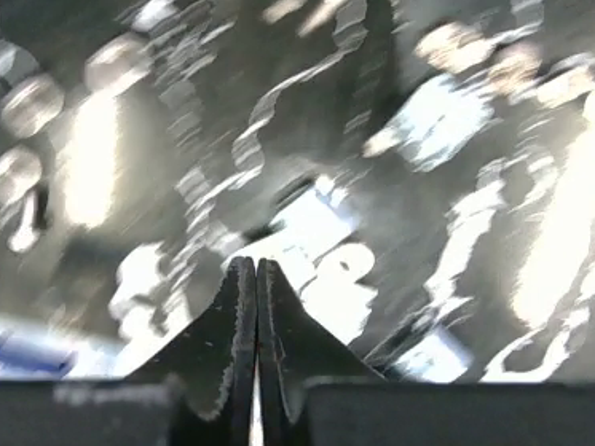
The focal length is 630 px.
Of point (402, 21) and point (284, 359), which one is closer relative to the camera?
point (284, 359)

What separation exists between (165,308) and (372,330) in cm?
7.2

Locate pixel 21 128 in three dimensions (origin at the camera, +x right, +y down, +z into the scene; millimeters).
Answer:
(-88, -30, 192)

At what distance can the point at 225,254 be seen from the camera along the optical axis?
0.685 ft

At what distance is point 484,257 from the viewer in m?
0.205

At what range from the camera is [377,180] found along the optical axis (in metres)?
0.195

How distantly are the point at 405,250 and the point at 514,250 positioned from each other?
3.4 cm

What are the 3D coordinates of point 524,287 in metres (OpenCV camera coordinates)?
(0.074, 0.021, 0.209)

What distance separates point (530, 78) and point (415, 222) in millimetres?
54

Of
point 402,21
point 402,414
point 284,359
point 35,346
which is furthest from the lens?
point 35,346

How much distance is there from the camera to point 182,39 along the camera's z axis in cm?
17.8

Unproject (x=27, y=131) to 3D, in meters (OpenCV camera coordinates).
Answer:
(-0.086, -0.029, 0.193)

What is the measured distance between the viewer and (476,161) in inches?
7.50

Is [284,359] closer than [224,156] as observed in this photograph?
Yes

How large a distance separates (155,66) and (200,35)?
0.016 meters

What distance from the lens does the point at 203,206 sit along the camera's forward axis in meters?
0.201

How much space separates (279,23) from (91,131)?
68mm

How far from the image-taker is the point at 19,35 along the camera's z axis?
0.589 ft

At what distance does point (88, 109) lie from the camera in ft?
0.618

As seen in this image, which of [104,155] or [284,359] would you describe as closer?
[284,359]

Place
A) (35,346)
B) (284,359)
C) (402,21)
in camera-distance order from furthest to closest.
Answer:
(35,346) → (402,21) → (284,359)

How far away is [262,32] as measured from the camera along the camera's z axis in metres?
0.176

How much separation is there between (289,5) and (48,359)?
0.128m
